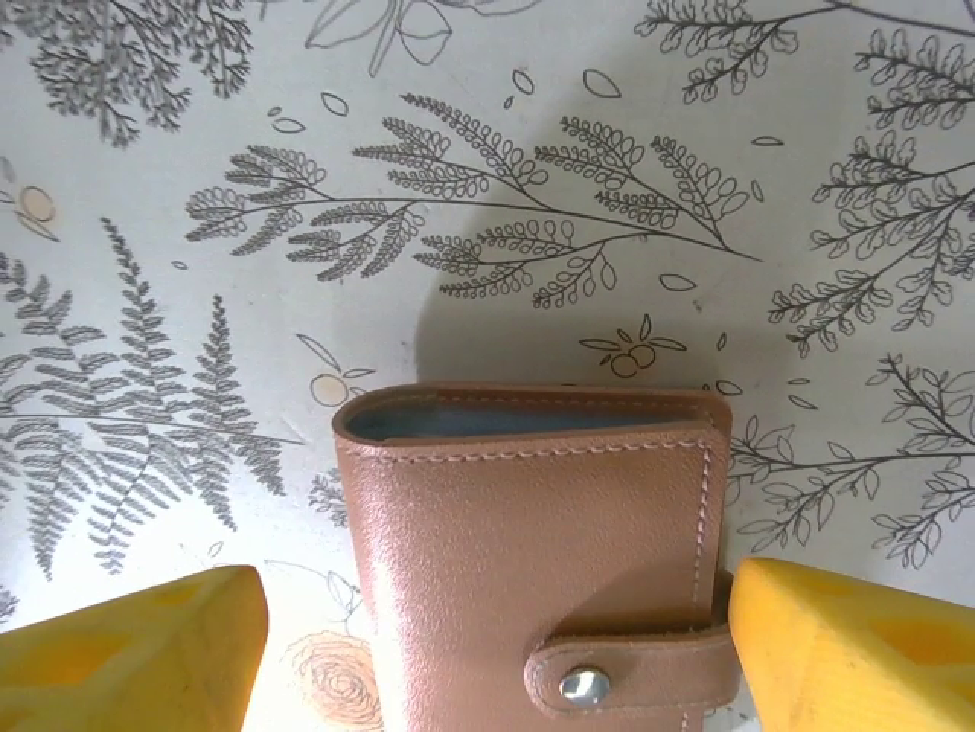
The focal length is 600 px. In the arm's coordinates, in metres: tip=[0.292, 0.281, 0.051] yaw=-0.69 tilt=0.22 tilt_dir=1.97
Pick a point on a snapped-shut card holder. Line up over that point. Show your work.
Snapped-shut card holder: at (526, 549)
Where the gripper would land: (513, 539)
Error right in the picture ≈ 0.003 m
Error up in the picture ≈ -0.003 m
Picture right, in the arm's axes = (cos(yaw), sin(yaw)) = (cos(-0.69), sin(-0.69)) = (0.771, -0.637)
Picture up, in the arm's axes = (-sin(yaw), cos(yaw)) = (0.637, 0.771)
Move = error right × picture right + error up × picture up = 0.003 × (0.771, -0.637) + (-0.003) × (0.637, 0.771) = (0.000, -0.004) m
Goal = tip + move = (0.292, 0.281) + (0.000, -0.004) = (0.292, 0.277) m
Length of the move = √(0.000² + (-0.004)²) = 0.004 m
Lined up already (within 0.02 m)? 0.004 < 0.02, so yes
